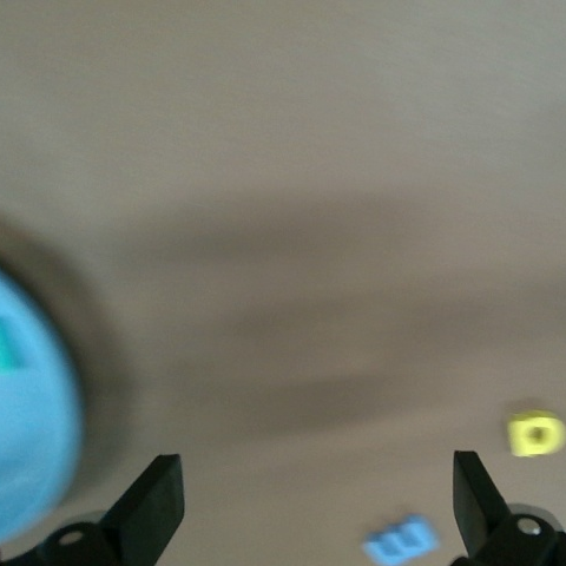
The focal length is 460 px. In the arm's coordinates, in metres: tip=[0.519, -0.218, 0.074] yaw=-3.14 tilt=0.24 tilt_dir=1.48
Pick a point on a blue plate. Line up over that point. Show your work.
Blue plate: at (24, 400)
Going straight down, the gripper lands at: (332, 355)
Gap right in the picture: about -0.168 m
Gap up in the picture: about -0.022 m
Picture right, in the arm's axes = (cos(yaw), sin(yaw)) = (cos(-3.14), sin(-3.14)) = (-1.000, -0.002)
Picture up, in the arm's axes = (-sin(yaw), cos(yaw)) = (0.002, -1.000)
Move = gap right * picture right + gap up * picture up = -0.168 * (-1.000, -0.002) + (-0.022) * (0.002, -1.000) = (0.168, 0.022) m
Target = tip + move = (0.519, -0.218) + (0.168, 0.022) = (0.687, -0.196) m
Length of the move = sqrt(0.168^2 + 0.022^2) = 0.169 m
Lined up before moving (within 0.02 m)? 0.169 >= 0.02, so no
